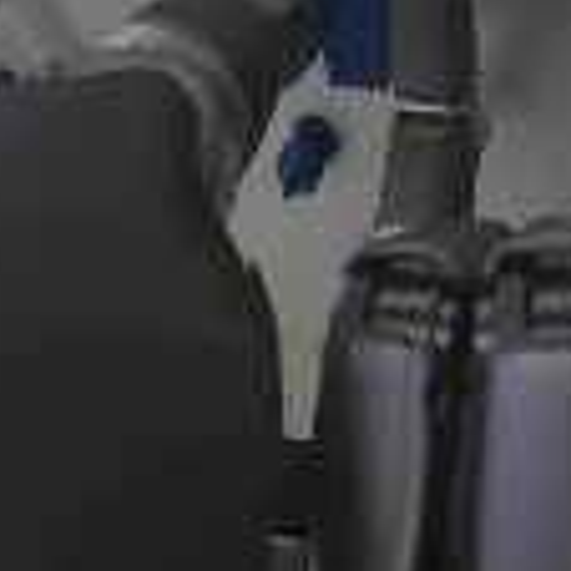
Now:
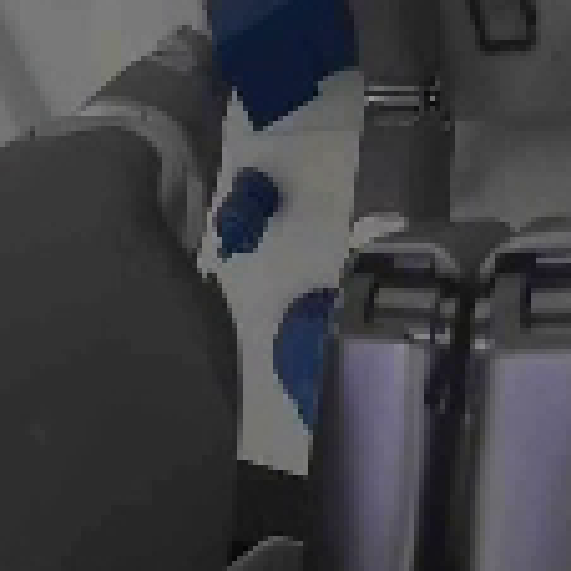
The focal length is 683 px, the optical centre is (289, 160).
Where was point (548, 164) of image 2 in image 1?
out of view
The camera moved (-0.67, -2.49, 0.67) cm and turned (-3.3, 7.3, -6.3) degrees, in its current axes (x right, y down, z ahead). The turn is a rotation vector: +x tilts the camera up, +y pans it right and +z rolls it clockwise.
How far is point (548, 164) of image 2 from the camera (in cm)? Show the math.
In image 1: out of view, so can't triangulate
Depth ~ 14.5 cm
